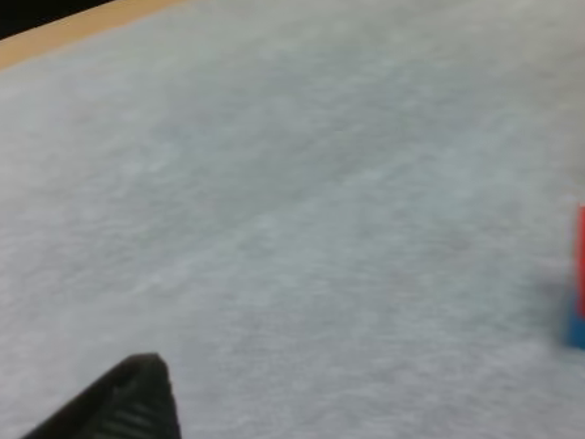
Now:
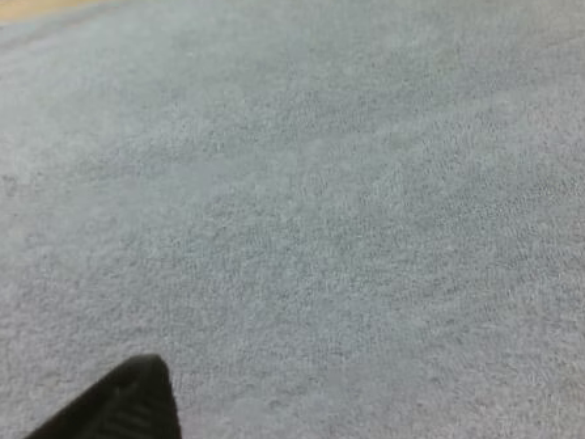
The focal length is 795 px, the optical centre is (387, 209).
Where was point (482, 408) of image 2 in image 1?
out of view
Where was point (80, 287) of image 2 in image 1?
out of view
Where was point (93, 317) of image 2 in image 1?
out of view
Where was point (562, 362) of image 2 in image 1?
out of view
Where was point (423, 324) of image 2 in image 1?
out of view
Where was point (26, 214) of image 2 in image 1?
out of view
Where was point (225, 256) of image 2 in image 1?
out of view
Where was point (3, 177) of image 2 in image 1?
out of view
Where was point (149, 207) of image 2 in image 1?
out of view
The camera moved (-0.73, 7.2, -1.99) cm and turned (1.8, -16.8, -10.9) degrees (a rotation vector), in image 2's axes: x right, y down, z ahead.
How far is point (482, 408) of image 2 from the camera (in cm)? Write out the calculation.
Match in image 1: out of view, so can't triangulate
Depth by eye ≈ 28.0 cm
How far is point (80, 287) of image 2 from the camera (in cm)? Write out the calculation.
Match in image 1: out of view, so can't triangulate
Depth by eye ≈ 34.6 cm
